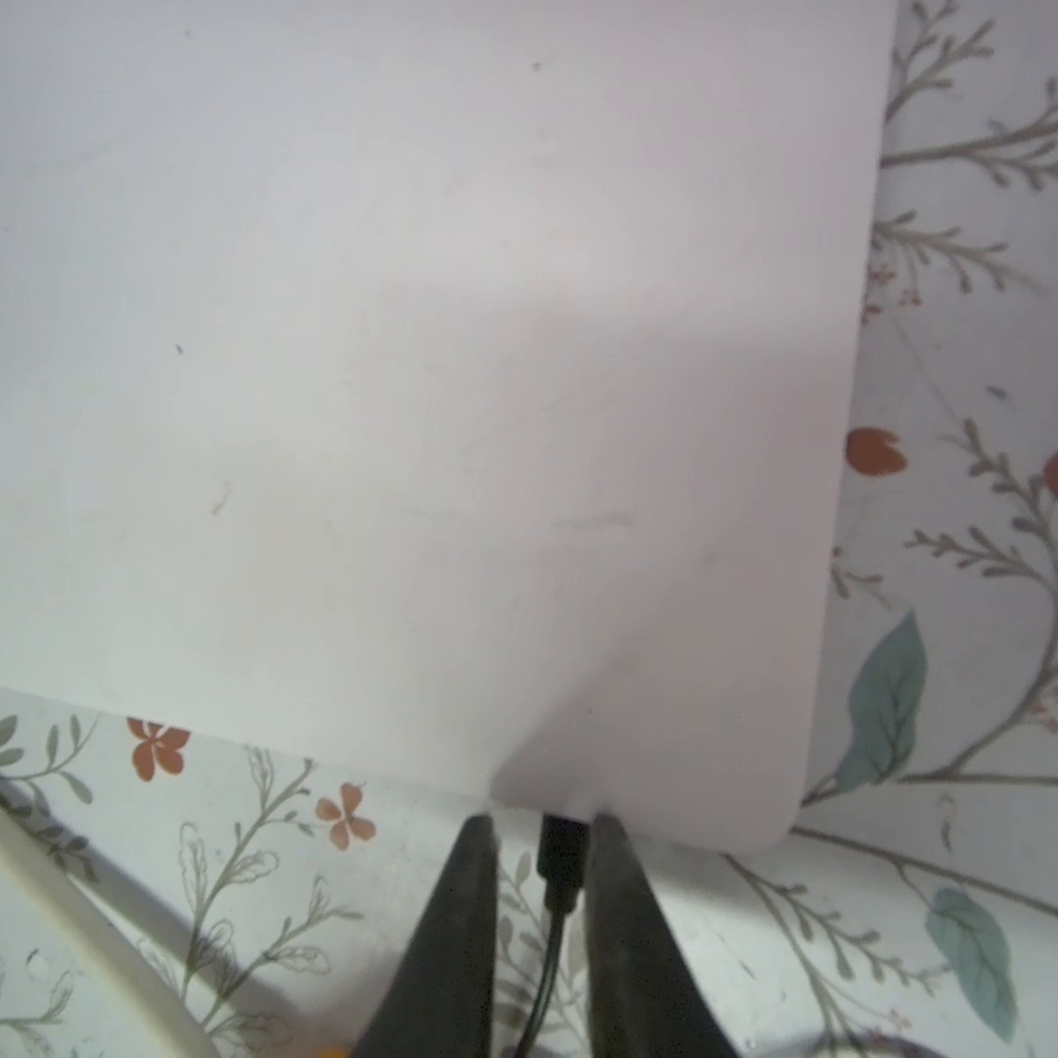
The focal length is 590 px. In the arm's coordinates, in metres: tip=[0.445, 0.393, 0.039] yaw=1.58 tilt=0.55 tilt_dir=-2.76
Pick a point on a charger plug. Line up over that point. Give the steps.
Charger plug: at (563, 852)
Where the gripper would land: (552, 841)
Gap right in the image ≈ 0.002 m
Gap up in the image ≈ -0.002 m
Image right, in the arm's axes = (cos(yaw), sin(yaw)) = (cos(1.58), sin(1.58)) = (-0.009, 1.000)
Image up, in the arm's axes = (-sin(yaw), cos(yaw)) = (-1.000, -0.009)
Move = gap right × image right + gap up × image up = 0.002 × (-0.009, 1.000) + (-0.002) × (-1.000, -0.009) = (0.002, 0.002) m
Target = tip + move = (0.445, 0.393) + (0.002, 0.002) = (0.447, 0.395) m
Length of the move = √(0.002² + 0.002²) = 0.003 m
Lined up already (within 0.02 m)? 0.003 < 0.02, so yes
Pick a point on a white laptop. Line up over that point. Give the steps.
White laptop: at (297, 368)
Where the gripper would land: (552, 841)
Gap right in the image ≈ -0.041 m
Gap up in the image ≈ 0.073 m
Image right, in the arm's axes = (cos(yaw), sin(yaw)) = (cos(1.58), sin(1.58)) = (-0.009, 1.000)
Image up, in the arm's axes = (-sin(yaw), cos(yaw)) = (-1.000, -0.009)
Move = gap right × image right + gap up × image up = -0.041 × (-0.009, 1.000) + 0.073 × (-1.000, -0.009) = (-0.073, -0.042) m
Target = tip + move = (0.445, 0.393) + (-0.073, -0.042) = (0.372, 0.351) m
Length of the move = √((-0.073)² + (-0.042)²) = 0.084 m
Lined up already (within 0.02 m)? 0.084 ≥ 0.02, so no
